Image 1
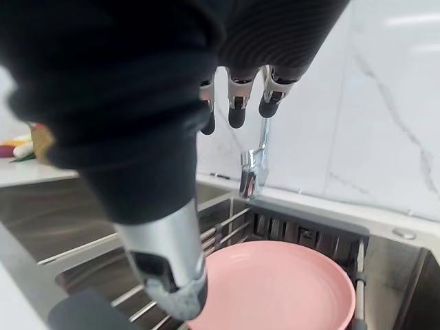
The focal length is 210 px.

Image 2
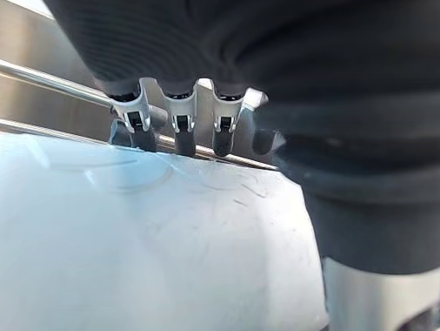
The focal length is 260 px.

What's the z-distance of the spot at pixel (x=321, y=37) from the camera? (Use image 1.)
78 millimetres
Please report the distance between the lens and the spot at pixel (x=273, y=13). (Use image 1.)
66 millimetres
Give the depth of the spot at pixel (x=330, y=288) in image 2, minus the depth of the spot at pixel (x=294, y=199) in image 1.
-392 millimetres
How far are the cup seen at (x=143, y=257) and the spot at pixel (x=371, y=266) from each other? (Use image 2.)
59 millimetres
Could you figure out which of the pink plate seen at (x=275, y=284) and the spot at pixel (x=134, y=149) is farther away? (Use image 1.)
The pink plate seen at (x=275, y=284)
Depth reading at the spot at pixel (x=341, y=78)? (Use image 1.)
411 millimetres
